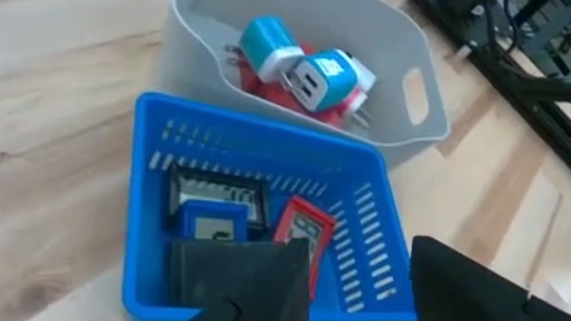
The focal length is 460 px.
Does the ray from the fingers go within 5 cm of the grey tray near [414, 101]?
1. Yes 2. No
2.

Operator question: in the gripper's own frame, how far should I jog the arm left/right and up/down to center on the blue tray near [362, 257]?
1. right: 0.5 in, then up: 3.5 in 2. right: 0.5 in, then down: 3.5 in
2.

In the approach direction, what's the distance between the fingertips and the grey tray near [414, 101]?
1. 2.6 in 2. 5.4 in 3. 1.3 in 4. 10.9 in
4.

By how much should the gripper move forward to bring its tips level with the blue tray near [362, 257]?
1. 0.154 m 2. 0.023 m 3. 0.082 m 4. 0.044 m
1.

